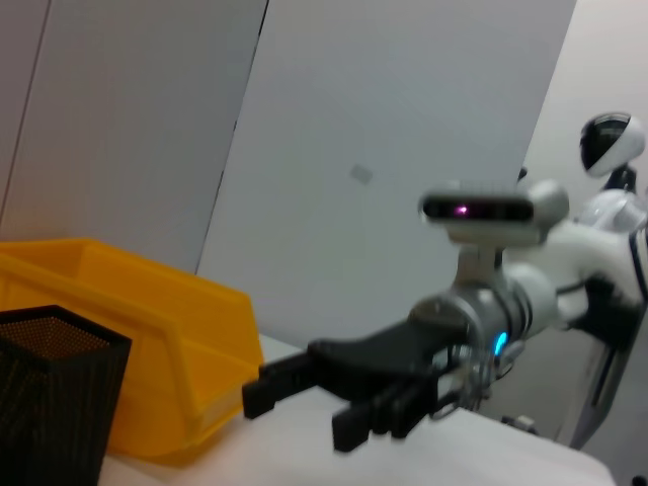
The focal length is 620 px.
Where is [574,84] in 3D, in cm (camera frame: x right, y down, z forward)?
(102.9, -64.6, 249.5)

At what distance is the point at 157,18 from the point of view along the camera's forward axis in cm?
64.0

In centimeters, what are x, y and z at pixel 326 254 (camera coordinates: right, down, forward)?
(1.3, 1.3, 87.8)

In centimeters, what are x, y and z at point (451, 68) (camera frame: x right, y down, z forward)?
(17.8, -23.7, 82.8)

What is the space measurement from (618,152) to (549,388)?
1081 millimetres

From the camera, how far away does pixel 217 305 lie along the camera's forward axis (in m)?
0.581

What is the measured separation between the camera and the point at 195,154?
0.807 metres

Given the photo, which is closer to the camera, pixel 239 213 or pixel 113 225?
pixel 113 225

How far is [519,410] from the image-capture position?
2.607 m

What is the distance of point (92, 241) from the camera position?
61.0 cm

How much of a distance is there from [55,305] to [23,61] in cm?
20.1

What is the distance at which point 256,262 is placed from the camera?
90.1cm

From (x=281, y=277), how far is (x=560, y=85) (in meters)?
2.039

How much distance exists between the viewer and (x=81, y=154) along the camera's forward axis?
592 mm

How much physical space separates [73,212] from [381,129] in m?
0.426

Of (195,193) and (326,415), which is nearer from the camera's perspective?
(326,415)

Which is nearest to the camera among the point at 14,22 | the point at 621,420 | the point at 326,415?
the point at 14,22

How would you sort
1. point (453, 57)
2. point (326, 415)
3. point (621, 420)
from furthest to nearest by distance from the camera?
1. point (621, 420)
2. point (453, 57)
3. point (326, 415)

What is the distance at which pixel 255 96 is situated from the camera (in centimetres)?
88.2

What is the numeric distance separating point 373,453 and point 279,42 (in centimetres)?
56.5

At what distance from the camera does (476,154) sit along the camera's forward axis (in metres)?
0.829

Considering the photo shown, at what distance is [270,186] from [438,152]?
0.788 ft

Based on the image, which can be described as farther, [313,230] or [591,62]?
[591,62]
